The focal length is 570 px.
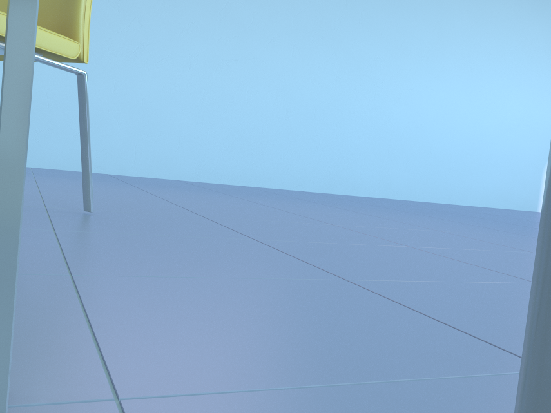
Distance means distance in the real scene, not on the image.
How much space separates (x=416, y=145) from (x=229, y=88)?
1.33 meters

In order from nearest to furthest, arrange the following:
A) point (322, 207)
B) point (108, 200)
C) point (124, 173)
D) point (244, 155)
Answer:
point (108, 200)
point (322, 207)
point (124, 173)
point (244, 155)

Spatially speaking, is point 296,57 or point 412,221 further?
point 296,57

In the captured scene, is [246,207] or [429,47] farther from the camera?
[429,47]

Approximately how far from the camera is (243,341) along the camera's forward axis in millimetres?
510

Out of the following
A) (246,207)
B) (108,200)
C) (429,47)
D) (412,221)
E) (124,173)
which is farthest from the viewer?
(429,47)

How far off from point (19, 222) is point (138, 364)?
0.53 feet

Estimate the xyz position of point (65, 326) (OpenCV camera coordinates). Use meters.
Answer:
(-0.18, 0.10, 0.49)

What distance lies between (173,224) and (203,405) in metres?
0.92

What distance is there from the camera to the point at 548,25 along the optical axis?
425 centimetres

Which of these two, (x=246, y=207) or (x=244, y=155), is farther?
(x=244, y=155)

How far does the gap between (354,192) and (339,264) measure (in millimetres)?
2727

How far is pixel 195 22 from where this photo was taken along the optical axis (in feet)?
10.4

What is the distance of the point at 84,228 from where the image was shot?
1.07 m

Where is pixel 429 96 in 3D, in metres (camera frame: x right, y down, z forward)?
(1.01, -0.73, 3.79)

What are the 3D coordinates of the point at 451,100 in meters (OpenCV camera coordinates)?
(1.17, -0.71, 3.86)

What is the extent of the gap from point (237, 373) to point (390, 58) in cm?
348

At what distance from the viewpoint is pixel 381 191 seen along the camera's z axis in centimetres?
374

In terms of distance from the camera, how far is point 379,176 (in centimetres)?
372

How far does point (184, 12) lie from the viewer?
124 inches

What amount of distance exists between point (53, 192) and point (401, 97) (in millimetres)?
2591

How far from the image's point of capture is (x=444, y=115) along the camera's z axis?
3.85m

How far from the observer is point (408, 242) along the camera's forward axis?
55.6 inches
